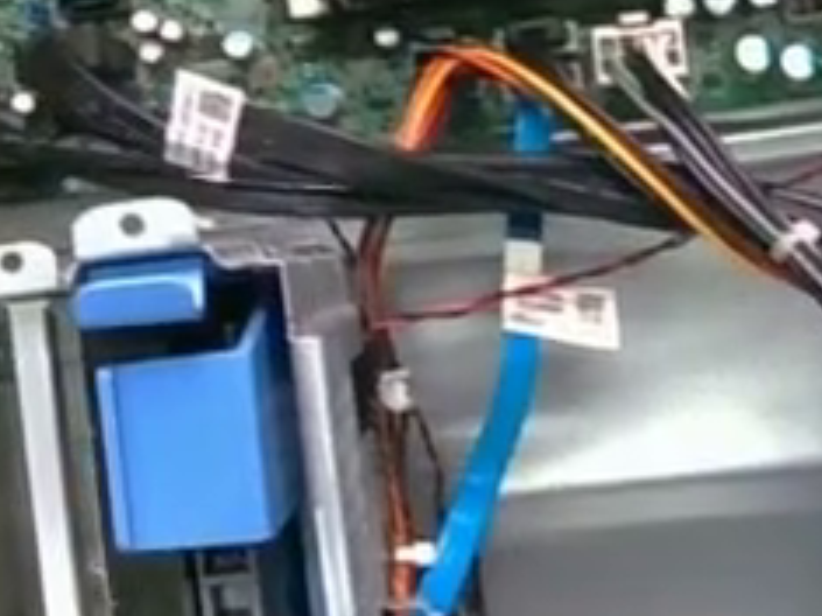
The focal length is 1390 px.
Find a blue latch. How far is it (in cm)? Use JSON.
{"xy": [180, 330], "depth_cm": 19.6}
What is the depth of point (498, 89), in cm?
31.2
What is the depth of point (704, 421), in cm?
33.4
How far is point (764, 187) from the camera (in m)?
0.272
